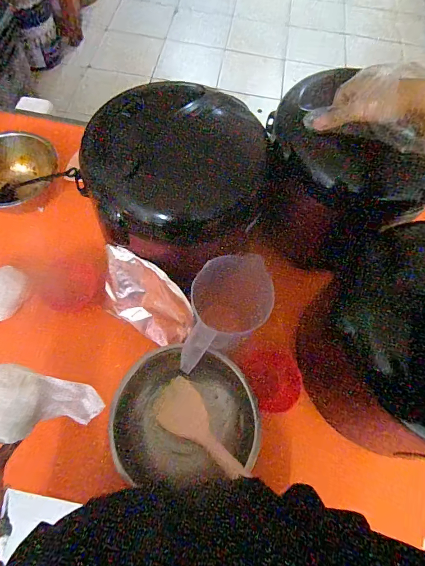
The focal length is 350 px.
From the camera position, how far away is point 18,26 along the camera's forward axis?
5.377 feet

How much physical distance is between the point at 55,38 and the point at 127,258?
2.024m

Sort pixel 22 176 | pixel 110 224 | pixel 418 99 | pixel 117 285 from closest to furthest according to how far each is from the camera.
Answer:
pixel 418 99 → pixel 110 224 → pixel 117 285 → pixel 22 176

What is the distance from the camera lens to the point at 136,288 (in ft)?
1.729

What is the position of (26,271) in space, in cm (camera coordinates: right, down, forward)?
(-32.7, -2.1, 59.8)

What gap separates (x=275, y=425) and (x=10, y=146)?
0.679 meters

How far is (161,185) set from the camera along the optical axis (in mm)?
472

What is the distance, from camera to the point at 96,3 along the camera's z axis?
7.189 feet

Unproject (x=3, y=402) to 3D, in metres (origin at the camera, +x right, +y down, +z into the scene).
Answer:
(-0.236, 0.133, 0.389)

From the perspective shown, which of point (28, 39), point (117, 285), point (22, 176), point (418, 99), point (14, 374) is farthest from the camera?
point (28, 39)

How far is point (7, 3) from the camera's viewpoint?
1.516 m

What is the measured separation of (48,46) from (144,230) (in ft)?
6.599

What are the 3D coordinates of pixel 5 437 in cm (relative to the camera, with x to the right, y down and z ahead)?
(-23.1, 17.0, 38.7)

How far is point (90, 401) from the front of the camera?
453 millimetres

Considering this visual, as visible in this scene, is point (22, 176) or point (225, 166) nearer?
point (225, 166)

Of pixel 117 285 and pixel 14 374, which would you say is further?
pixel 117 285

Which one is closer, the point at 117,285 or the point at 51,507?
the point at 51,507

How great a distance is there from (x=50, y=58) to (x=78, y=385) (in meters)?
2.194

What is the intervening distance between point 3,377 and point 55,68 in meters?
2.290

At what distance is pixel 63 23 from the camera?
1.848m

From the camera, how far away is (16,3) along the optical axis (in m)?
1.553

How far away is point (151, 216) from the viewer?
0.472 meters

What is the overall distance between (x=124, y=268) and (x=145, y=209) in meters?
0.097
